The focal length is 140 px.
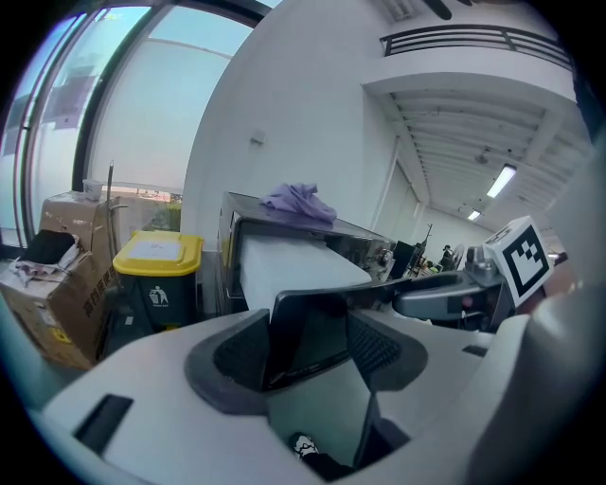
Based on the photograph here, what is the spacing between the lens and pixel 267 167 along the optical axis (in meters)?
0.899

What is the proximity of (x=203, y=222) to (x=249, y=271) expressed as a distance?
86.5 centimetres

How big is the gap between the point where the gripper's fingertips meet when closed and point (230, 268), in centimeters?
15.2

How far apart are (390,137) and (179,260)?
8.818 ft

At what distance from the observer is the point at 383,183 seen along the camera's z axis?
1.952 metres

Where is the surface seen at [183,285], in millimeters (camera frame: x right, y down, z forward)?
(-498, 182, 460)

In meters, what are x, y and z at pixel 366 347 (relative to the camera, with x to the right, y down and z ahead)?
(0.034, 0.059, 0.065)

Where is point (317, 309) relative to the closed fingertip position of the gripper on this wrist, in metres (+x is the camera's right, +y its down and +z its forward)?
(0.000, -0.005, -0.015)

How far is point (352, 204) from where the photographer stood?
5.366 feet

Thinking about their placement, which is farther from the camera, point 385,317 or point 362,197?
point 362,197

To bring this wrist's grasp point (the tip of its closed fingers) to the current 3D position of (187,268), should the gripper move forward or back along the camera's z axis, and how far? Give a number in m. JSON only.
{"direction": "forward", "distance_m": 0.354}

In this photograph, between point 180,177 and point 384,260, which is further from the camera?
point 180,177

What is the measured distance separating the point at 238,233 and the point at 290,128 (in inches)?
41.40

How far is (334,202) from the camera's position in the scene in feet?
4.691

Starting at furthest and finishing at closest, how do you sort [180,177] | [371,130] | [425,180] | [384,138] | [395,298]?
[425,180], [384,138], [371,130], [180,177], [395,298]

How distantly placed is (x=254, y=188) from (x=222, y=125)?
44.6 cm

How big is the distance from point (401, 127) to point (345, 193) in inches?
63.82

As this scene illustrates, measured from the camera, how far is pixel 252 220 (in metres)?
0.193

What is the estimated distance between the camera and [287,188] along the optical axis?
41.1 centimetres

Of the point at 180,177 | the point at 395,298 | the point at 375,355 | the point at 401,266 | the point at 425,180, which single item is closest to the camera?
the point at 375,355

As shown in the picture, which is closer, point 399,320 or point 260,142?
point 399,320

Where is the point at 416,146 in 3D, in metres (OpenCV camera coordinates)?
(2.095, -1.802, 2.014)

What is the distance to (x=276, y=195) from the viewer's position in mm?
408

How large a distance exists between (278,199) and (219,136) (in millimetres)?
693

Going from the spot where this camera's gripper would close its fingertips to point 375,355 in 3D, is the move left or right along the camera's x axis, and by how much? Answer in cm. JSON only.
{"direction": "right", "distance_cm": 2.8}

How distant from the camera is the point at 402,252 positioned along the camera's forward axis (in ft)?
8.696

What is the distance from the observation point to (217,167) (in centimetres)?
71.2
